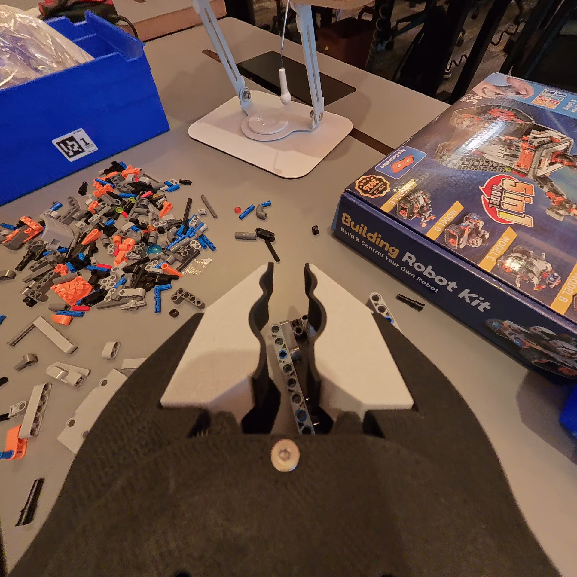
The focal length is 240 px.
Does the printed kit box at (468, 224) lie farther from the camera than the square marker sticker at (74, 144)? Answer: No
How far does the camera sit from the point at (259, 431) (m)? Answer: About 0.18 m
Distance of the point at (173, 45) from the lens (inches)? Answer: About 23 in
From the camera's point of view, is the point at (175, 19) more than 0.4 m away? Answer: Yes
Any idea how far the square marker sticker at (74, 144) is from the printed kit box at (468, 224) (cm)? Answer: About 47 cm
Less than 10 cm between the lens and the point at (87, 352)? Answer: No
